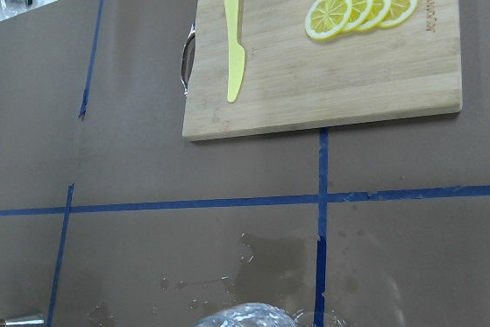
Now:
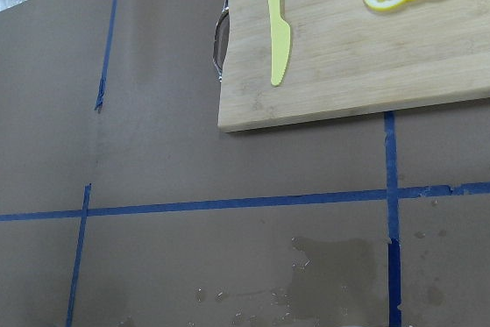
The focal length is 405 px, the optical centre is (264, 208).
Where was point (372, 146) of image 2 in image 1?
[309, 157]
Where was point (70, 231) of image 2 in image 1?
[55, 225]
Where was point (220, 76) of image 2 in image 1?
[186, 92]
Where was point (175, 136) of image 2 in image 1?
[147, 143]
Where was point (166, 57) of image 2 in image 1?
[141, 72]
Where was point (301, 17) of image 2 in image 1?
[254, 43]
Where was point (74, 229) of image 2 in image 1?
[59, 224]
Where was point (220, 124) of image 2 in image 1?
[184, 135]
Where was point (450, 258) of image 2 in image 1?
[365, 253]
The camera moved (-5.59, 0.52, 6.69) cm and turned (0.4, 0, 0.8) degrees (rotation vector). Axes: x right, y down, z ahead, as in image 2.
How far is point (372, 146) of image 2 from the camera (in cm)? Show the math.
Match in image 1: (309, 157)
Lens distortion: small
Without the rotation = (309, 157) rotated by (-0.4, 0, -0.8) degrees = (308, 159)
Disparity in x = 308 - 372 = -64 px
Pixels from centre = 308 - 264 = 44 px
Depth = (focal length * move right - pixels from centre * move ahead) / disparity = (405 * (-5.59) - 44 * 6.69) / (-64) = (-2263.95 - 294.36) / (-64) = -2558.31 / (-64) = 40.0 cm
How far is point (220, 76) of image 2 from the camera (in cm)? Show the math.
Match in image 1: (186, 92)
Lens distortion: small
Without the rotation = (186, 92) rotated by (-0.4, 0, -0.8) degrees = (185, 96)
Disparity in x = 185 - 220 = -35 px
Pixels from centre = 185 - 264 = -79 px
Depth = (focal length * move right - pixels from centre * move ahead) / disparity = (405 * (-5.59) - (-79) * 6.69) / (-35) = (-2263.95 - (-528.51)) / (-35) = -1735.44 / (-35) = 49.6 cm
